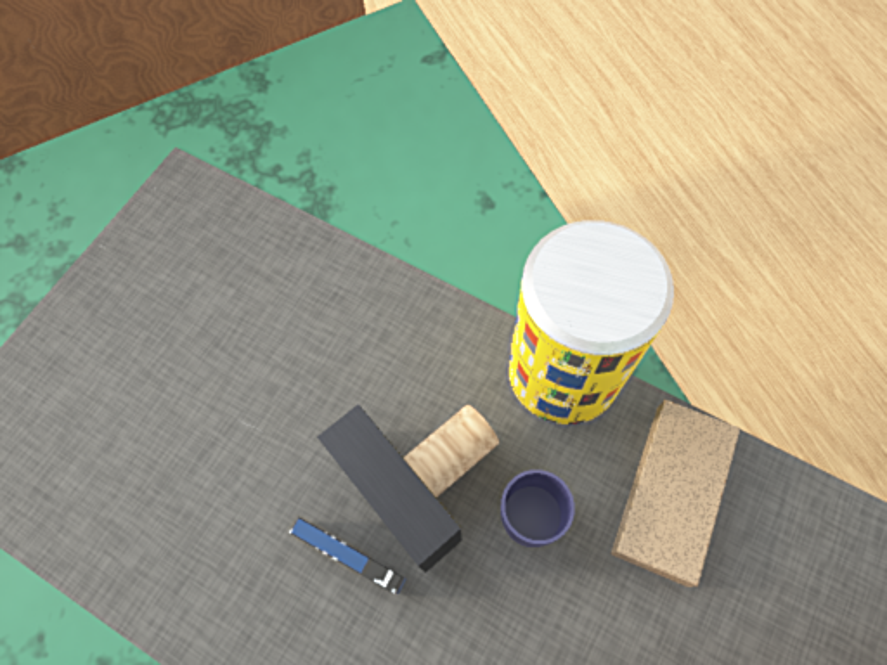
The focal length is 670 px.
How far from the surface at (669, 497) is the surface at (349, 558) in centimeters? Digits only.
17
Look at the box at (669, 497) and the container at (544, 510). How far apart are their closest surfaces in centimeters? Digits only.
3
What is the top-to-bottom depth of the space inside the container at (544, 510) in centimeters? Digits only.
3
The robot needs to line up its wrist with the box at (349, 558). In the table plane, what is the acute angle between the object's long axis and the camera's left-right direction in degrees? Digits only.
28
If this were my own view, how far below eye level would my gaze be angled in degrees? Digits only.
67
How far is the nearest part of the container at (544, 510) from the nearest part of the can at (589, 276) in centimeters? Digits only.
4
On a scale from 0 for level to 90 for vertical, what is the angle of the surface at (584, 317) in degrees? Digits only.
0
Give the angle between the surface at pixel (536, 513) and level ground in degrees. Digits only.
0
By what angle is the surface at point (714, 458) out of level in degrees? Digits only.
0
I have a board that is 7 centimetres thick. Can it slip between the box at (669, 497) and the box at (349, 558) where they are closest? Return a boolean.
true
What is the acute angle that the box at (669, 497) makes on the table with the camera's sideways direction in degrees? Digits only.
67
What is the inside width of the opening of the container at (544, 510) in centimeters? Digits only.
3
